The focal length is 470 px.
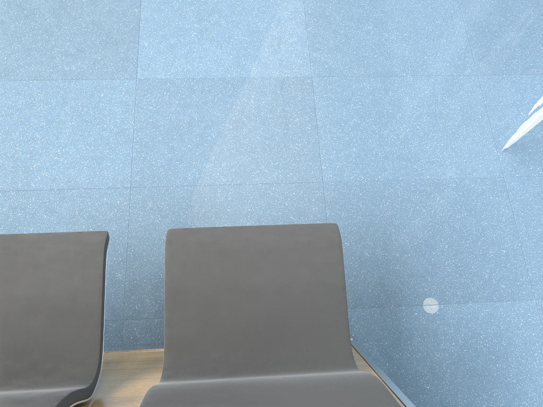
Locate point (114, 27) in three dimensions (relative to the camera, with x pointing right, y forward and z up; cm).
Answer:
(-69, 205, 77)

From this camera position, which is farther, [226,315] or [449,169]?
[449,169]

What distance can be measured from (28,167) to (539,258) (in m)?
1.97

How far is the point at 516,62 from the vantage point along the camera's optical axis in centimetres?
211

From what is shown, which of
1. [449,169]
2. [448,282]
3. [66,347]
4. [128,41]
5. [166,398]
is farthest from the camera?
[128,41]

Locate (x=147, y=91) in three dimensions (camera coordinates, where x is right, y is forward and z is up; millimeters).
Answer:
(-511, 1942, 463)

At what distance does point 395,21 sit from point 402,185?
2.70ft

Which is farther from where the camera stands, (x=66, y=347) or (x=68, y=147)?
(x=68, y=147)

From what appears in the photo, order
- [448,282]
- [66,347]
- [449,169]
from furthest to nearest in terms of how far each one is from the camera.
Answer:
1. [449,169]
2. [448,282]
3. [66,347]

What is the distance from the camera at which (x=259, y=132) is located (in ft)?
6.24

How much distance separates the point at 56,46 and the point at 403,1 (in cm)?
157

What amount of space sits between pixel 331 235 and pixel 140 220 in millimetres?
770

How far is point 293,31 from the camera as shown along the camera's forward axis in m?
2.10

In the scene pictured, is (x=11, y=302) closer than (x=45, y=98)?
Yes

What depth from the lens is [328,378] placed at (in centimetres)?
103

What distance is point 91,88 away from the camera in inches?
76.0

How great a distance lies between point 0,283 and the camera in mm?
1232

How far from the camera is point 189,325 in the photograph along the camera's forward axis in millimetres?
1240

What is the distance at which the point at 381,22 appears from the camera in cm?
215

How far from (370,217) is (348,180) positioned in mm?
168

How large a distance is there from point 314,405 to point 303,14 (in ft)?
5.79

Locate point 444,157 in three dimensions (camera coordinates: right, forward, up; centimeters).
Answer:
(70, 191, 19)

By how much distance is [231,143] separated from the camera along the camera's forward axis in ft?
6.16
